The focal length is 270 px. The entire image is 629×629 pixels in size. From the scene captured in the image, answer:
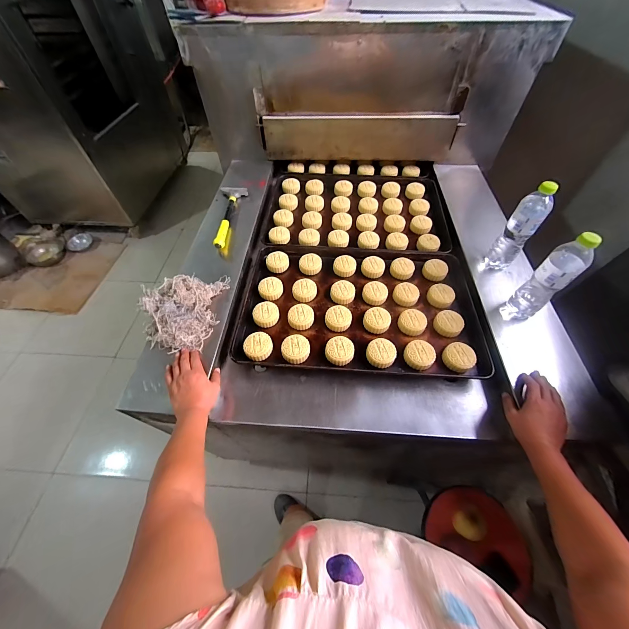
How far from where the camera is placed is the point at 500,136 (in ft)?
3.162

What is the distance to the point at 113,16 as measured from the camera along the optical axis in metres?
1.755

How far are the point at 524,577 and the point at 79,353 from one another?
88.32 inches

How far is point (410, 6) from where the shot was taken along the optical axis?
863 mm

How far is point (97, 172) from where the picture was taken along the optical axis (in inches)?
69.99

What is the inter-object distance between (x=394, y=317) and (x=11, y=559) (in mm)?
1827

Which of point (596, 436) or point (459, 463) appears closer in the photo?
point (596, 436)

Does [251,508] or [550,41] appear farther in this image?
[251,508]

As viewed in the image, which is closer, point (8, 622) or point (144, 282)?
point (8, 622)

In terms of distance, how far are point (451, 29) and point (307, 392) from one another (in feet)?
3.500

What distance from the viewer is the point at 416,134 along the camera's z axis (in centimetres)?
97.2

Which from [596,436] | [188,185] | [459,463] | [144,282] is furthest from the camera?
[188,185]

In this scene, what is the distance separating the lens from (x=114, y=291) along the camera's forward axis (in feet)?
5.714

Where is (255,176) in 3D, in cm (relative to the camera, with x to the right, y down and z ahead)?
(-22.9, -53.7, 105.9)

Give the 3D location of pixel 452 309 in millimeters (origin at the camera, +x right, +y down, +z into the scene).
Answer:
(356, -12, 702)

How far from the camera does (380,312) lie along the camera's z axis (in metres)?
0.694

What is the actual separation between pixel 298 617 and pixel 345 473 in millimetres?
1213

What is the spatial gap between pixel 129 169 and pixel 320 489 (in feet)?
8.149

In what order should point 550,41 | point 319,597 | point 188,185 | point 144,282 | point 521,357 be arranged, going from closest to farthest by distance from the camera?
point 319,597, point 550,41, point 521,357, point 144,282, point 188,185

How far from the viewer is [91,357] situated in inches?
63.82

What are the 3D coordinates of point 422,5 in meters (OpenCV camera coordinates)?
(0.348, -0.995, 0.872)

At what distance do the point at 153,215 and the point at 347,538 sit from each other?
2603mm

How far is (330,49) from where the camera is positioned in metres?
0.815
